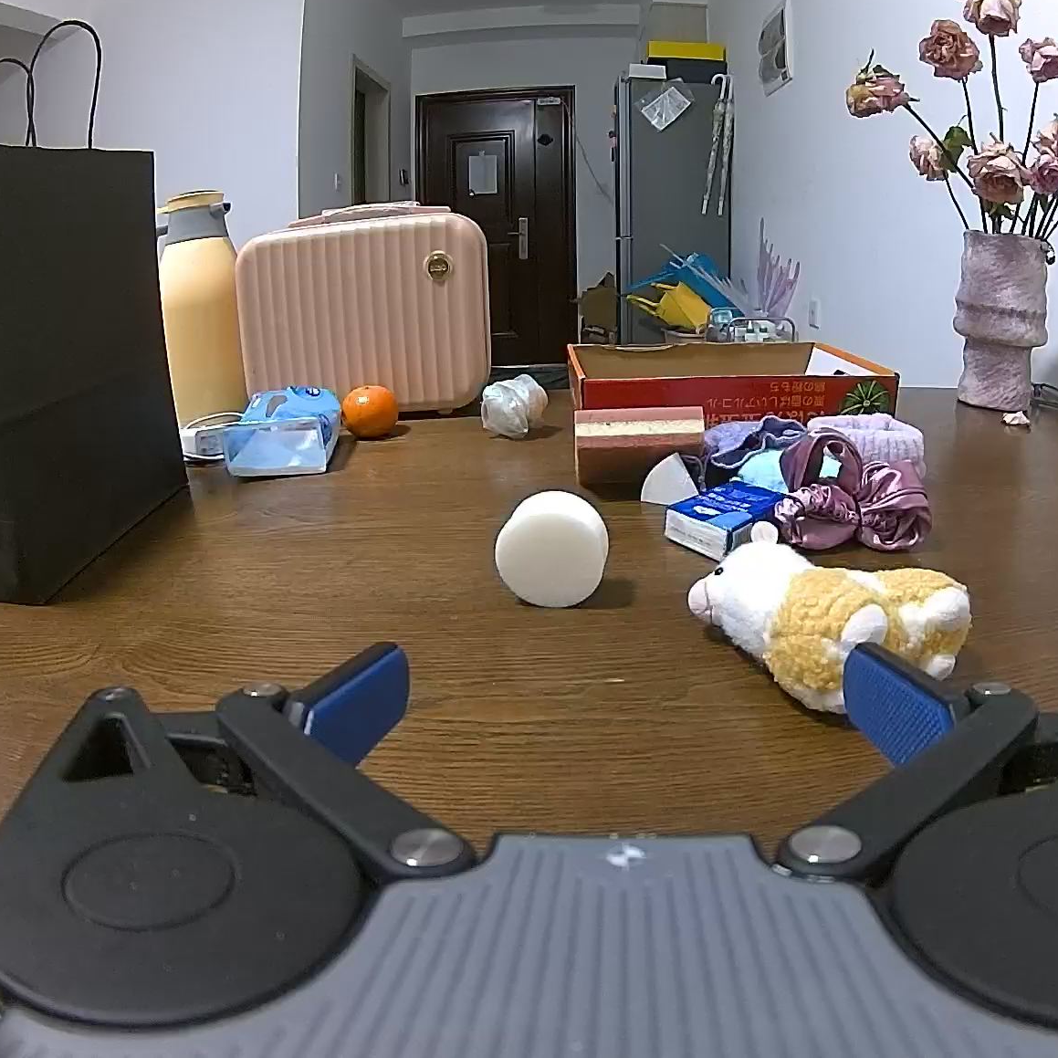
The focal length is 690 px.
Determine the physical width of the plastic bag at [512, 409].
Approx. 6.5 centimetres.
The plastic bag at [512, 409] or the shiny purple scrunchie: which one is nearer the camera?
The shiny purple scrunchie.
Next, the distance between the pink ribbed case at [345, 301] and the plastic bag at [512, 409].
Approx. 25.1 centimetres.
